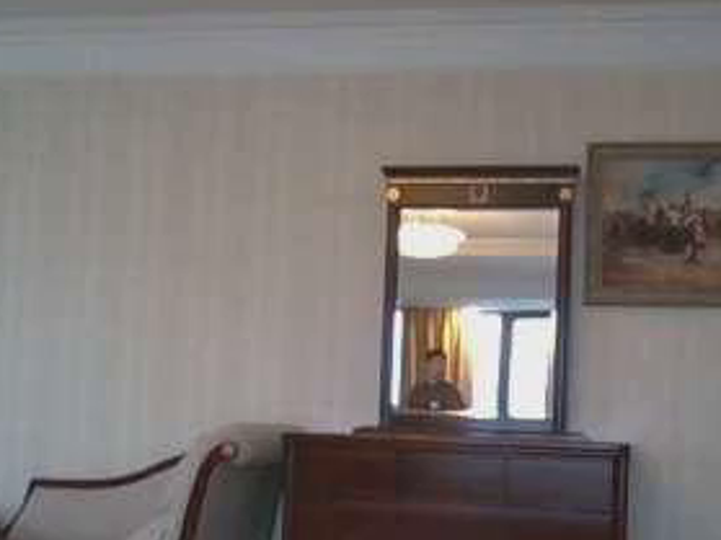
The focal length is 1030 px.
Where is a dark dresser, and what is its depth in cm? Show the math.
Pixel: (492, 510)
Opposite edges: (285, 512), (624, 515)
Size in the image = √((624 − 285)² + (515 − 512)²) = 339 px
Actual size ≈ 107.8 cm
Distance = focal length × actual size ÷ size in the image = 1030 × 107.8 ÷ 339 = 327.5 cm
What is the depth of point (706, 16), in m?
3.613
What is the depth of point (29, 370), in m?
3.889
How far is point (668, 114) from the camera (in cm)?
362.6
